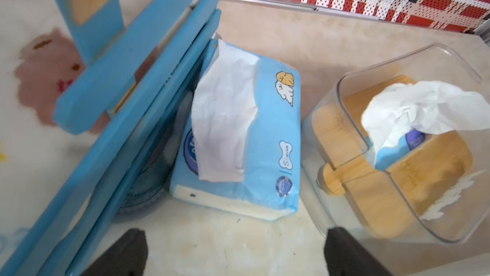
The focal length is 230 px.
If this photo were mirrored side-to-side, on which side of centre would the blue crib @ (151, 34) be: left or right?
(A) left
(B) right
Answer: (B)
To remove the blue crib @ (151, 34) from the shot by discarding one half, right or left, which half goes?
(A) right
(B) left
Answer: (B)
